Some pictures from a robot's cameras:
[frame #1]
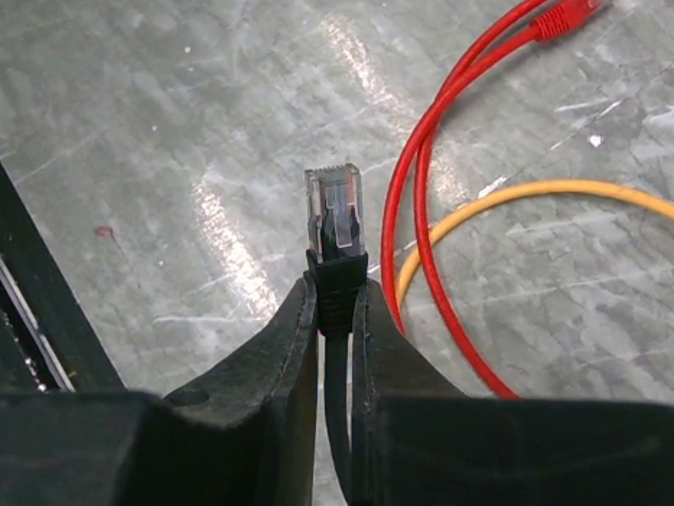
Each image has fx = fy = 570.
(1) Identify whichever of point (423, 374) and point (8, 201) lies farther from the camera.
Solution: point (8, 201)
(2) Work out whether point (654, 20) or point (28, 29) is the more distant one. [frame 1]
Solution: point (28, 29)
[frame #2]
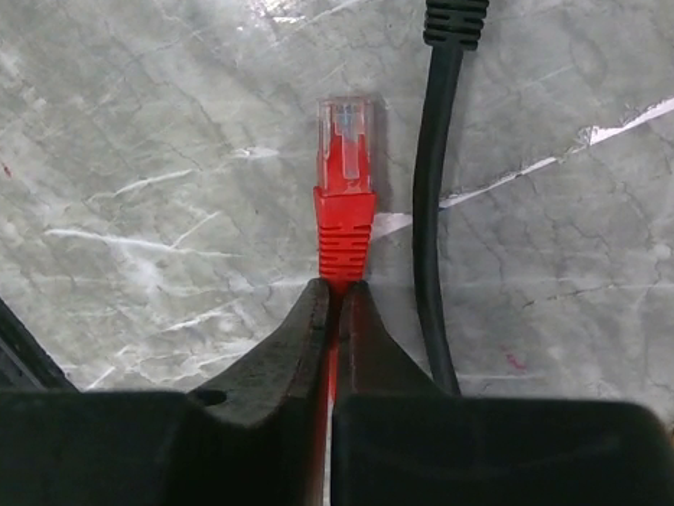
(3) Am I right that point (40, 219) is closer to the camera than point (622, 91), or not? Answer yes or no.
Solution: no
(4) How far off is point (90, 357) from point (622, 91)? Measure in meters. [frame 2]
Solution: 0.165 m
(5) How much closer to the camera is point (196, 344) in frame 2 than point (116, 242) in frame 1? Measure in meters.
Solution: 0.123 m
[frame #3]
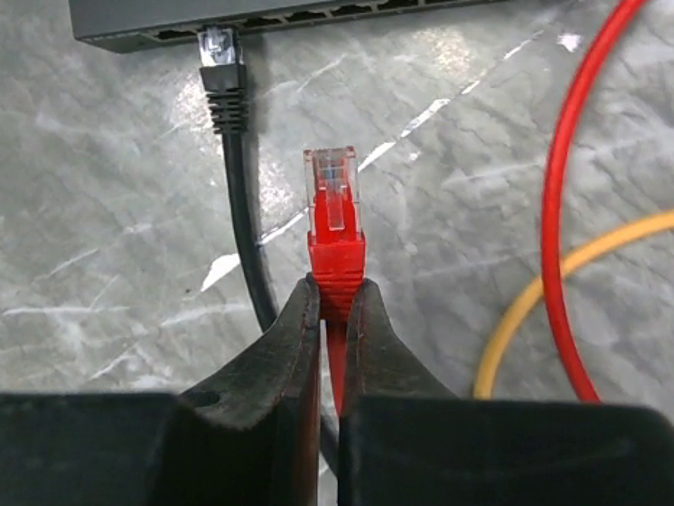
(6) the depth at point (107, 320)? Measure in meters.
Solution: 0.219 m
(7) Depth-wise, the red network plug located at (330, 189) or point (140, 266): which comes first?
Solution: the red network plug located at (330, 189)
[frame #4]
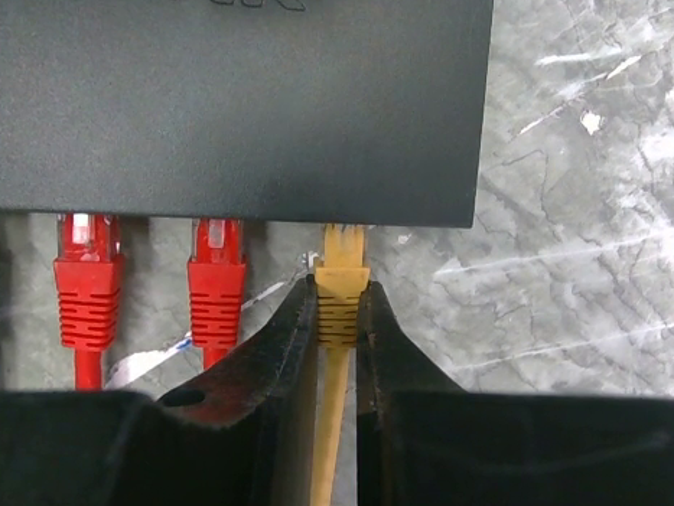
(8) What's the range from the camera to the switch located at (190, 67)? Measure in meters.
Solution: 0.117 m
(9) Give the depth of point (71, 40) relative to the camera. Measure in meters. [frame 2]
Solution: 0.134 m
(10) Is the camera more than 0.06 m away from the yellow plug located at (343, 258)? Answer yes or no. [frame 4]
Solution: yes
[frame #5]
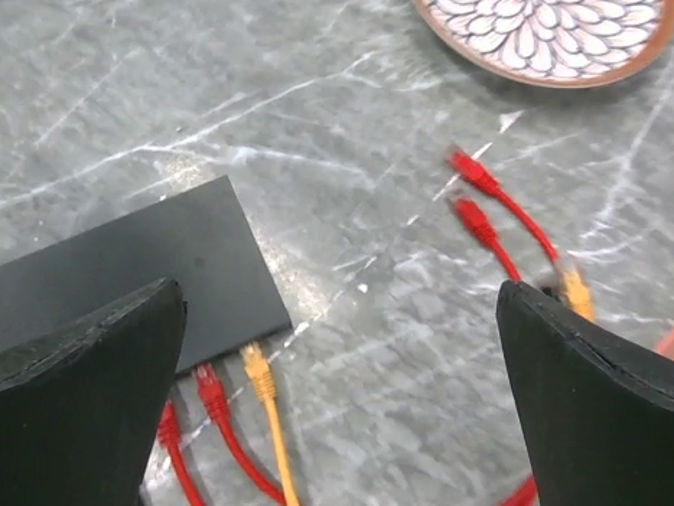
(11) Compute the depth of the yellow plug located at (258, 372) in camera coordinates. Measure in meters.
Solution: 0.329 m
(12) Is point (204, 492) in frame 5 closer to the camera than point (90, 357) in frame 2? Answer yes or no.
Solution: no
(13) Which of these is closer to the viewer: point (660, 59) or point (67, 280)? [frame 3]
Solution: point (660, 59)
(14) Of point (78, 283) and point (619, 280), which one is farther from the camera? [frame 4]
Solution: point (619, 280)
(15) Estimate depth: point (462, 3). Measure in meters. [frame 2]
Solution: 0.102 m
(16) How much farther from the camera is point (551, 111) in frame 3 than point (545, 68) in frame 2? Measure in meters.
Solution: 0.061 m
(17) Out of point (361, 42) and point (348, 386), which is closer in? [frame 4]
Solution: point (348, 386)
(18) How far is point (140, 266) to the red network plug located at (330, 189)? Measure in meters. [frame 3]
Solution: 0.112 m
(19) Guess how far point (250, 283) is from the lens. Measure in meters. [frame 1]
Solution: 0.280 m
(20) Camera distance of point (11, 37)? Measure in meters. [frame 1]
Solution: 0.311 m
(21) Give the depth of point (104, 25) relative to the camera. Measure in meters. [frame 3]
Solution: 0.173 m
